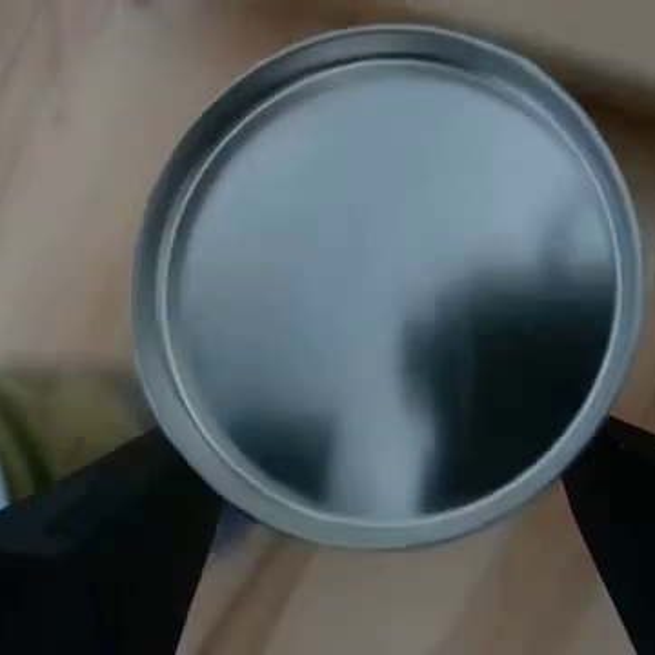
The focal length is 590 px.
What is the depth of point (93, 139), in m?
0.197
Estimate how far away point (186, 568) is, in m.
0.086
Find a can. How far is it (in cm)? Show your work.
Location: (393, 346)
Edges: (133, 286), (643, 286)
Span in pixels = 643 - 133 = 510 px
Actual span ≈ 6.7 cm
Depth = focal length × actual span / span in pixels = 590 × 6.7 / 510 = 7.8 cm
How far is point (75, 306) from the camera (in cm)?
19.5
